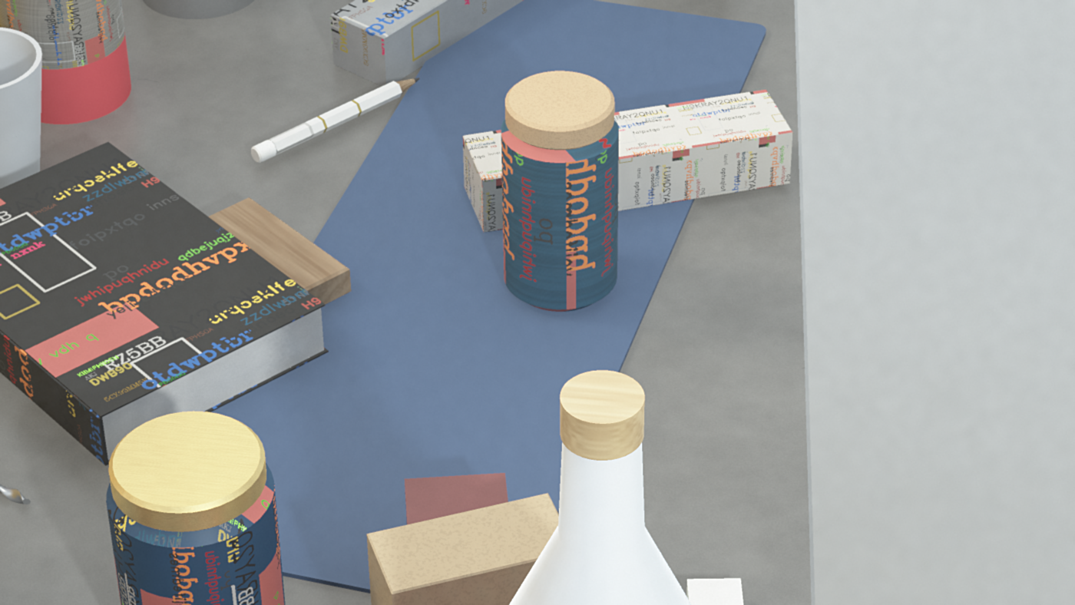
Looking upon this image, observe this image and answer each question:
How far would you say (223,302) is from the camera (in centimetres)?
142.4

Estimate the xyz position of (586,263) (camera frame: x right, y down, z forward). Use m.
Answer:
(0.027, -0.021, 1.445)

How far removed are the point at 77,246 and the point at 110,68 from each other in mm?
195

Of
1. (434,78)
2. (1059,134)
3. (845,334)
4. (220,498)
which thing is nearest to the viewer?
(220,498)

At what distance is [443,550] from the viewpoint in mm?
1178

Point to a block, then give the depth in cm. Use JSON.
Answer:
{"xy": [286, 249], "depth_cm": 148.7}

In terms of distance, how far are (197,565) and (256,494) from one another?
0.041 metres

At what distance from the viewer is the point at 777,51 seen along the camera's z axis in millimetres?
1690

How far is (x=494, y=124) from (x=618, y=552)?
2.266 feet

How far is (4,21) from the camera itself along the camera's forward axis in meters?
1.601

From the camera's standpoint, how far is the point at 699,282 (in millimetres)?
1494

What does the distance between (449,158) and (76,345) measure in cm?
29.5

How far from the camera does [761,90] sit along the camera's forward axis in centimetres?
157.8

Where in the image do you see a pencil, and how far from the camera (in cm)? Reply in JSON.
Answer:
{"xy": [330, 120], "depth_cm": 161.1}

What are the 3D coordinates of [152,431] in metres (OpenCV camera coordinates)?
(-0.177, 0.059, 1.218)

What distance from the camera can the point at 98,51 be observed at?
161.0 centimetres

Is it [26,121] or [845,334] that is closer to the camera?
[26,121]

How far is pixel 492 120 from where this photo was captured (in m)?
1.624

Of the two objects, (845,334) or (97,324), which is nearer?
(97,324)
